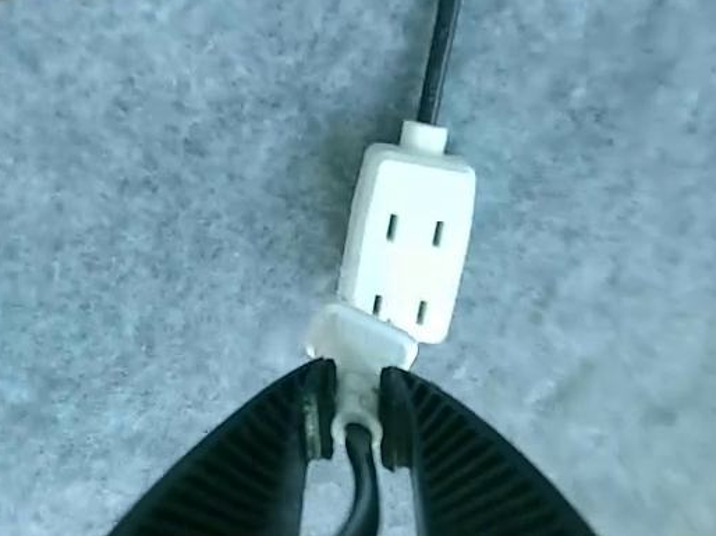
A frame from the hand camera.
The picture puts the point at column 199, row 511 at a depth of 3.5 inches.
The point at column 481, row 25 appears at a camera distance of 6.0 inches.
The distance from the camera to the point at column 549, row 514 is 3.4 inches.
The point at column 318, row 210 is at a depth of 6.6 inches.
